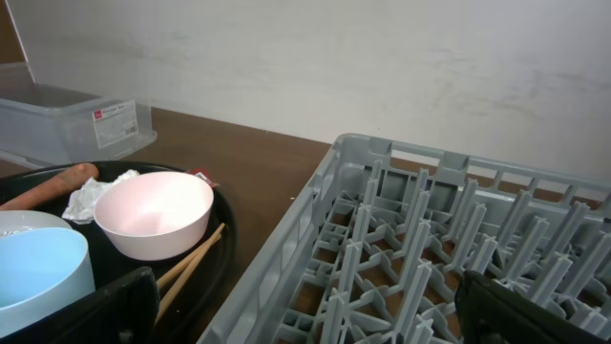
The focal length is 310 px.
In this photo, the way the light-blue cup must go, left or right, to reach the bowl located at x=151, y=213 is right.
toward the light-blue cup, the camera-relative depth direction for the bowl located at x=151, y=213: closer
